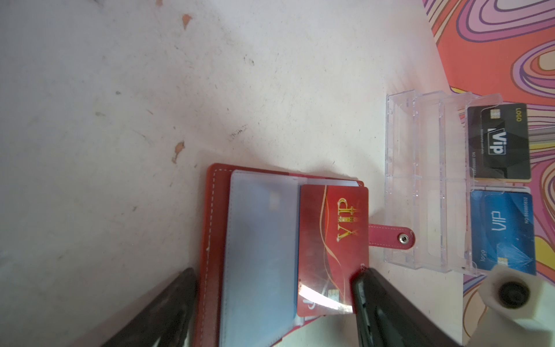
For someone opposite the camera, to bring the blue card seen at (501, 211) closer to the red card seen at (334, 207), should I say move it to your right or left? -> Right
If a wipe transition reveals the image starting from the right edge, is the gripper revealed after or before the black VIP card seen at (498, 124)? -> After
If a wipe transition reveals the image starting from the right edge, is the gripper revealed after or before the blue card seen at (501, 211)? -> After
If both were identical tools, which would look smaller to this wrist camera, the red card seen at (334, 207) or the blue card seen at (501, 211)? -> The blue card
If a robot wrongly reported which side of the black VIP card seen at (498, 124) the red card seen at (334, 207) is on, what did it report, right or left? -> Right
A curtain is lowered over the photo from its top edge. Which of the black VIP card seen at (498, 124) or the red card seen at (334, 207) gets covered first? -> The black VIP card
